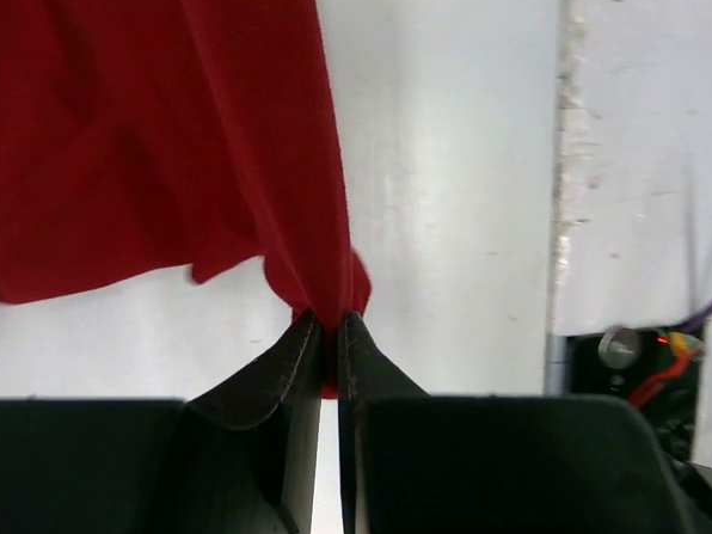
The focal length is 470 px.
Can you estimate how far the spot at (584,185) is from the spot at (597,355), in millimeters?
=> about 123 mm
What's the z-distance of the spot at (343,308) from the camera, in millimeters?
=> about 142 mm
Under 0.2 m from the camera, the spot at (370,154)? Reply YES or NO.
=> NO
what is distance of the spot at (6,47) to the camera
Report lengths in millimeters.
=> about 220 mm
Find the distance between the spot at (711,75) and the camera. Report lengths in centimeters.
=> about 29.9 cm
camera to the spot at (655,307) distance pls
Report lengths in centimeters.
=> about 32.9 cm
